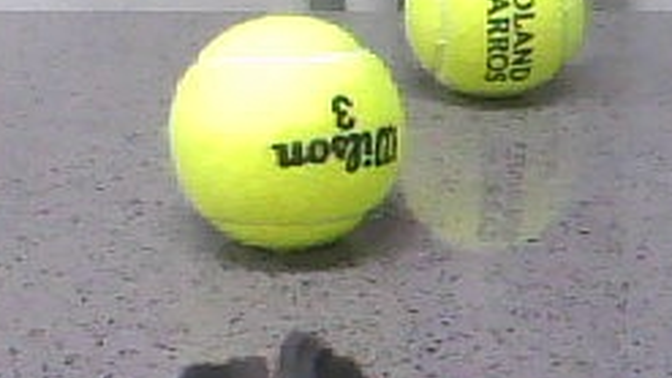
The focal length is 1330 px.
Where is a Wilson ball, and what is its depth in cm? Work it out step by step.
Location: (287, 134)
Opposite edges: (288, 14), (288, 251)
Size in pixels = 251 - 14 = 237 px
Actual size ≈ 6.8 cm
Distance = focal length × actual size / size in pixels = 1330 × 6.8 / 237 = 38.2 cm
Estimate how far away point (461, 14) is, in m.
0.496
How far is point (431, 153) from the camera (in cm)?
47.1
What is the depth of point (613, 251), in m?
0.392
